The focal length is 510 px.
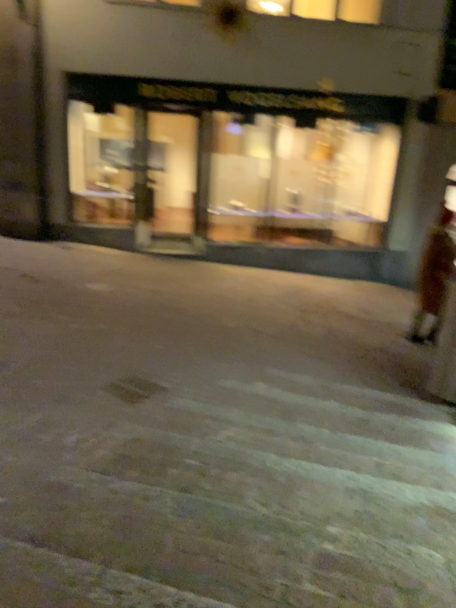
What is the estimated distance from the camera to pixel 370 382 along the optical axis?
4.92m

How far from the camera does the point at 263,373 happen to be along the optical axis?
4.71m

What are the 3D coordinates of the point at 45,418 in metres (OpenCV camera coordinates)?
(-1.13, 0.75, 3.17)

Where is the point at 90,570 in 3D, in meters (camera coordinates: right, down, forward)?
(-0.50, 0.99, 1.86)

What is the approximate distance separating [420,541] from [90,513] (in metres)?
1.45

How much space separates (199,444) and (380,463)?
1.09m

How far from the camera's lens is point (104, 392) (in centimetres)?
371

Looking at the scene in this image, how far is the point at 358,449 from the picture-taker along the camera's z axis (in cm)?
325

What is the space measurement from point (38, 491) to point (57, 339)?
2.33 m

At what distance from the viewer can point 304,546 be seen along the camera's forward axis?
6.98 ft

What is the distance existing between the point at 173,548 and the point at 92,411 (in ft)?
4.93

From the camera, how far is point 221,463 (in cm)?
283

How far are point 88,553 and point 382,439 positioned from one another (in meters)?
2.21

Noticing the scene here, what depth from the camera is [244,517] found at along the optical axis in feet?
7.56

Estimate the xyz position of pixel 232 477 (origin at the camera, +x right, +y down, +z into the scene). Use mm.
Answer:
(30, 943, 2672)

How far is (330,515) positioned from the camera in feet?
7.82

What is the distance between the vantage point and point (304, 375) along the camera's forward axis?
481 cm
